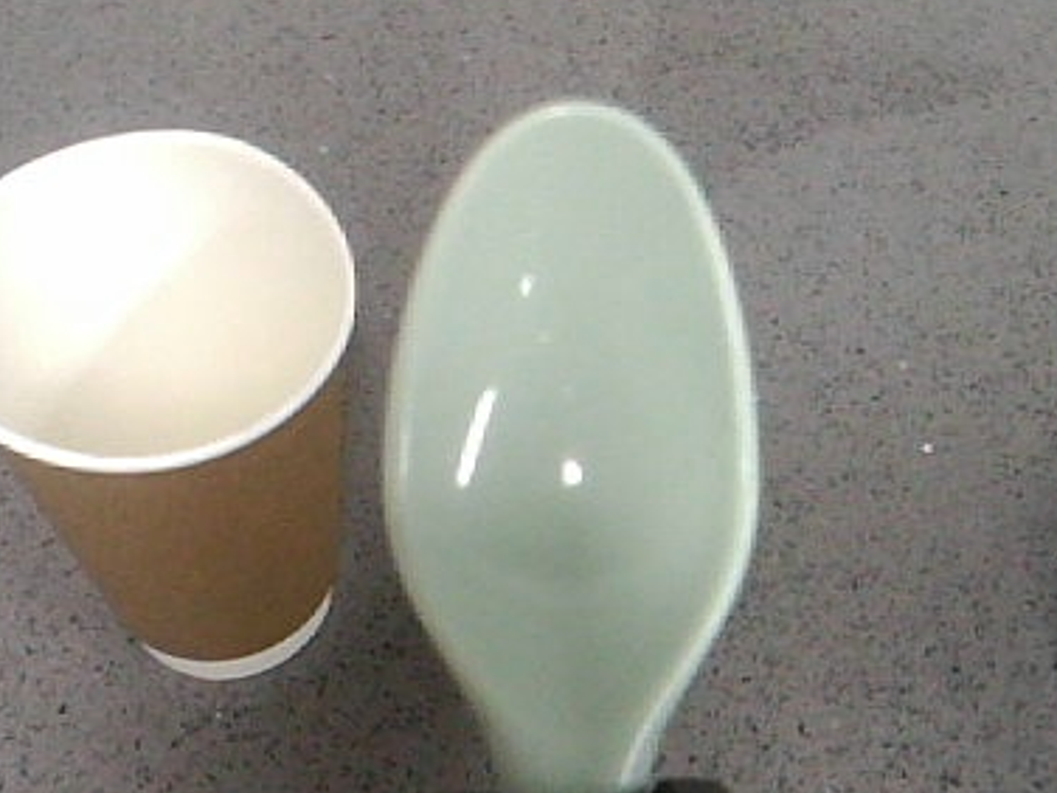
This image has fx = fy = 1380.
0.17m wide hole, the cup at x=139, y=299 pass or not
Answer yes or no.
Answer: Yes
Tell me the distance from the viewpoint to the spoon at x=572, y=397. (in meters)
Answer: 0.125
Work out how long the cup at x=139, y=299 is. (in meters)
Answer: 0.116
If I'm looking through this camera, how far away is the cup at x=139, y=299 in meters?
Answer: 0.331
